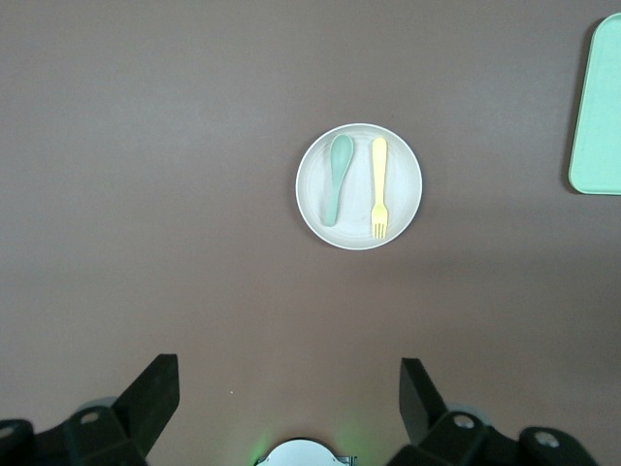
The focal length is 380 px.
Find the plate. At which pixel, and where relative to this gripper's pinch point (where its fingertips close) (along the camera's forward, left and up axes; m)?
(356, 218), offset (0.461, -0.082, 0.093)

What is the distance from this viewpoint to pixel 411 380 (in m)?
0.131

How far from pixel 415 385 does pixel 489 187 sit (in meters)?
0.567

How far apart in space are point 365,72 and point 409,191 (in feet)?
0.655

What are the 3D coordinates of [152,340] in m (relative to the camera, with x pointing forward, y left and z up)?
(0.679, 0.292, -0.187)

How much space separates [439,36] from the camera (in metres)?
0.571

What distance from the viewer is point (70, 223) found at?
2.094 ft

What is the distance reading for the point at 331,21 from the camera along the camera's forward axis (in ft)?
1.868

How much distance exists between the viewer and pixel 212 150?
24.05 inches

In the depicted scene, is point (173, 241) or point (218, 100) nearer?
point (218, 100)

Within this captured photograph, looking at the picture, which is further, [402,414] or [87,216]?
[87,216]

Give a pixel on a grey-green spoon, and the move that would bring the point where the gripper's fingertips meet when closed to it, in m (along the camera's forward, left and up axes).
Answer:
(336, 180), offset (0.441, -0.047, 0.154)

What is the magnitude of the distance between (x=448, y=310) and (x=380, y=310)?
0.119 meters

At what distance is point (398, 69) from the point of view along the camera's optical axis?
58.2 centimetres

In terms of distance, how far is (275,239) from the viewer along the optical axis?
63.9 cm

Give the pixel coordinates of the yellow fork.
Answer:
[378,186]

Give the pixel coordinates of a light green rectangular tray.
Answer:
[596,108]

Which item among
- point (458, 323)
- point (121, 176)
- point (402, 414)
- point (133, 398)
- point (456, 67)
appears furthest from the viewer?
point (458, 323)

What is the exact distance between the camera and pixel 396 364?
26.75 inches

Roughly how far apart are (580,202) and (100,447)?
28.77 inches

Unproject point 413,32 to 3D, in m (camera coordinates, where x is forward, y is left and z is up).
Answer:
(0.571, -0.153, 0.313)
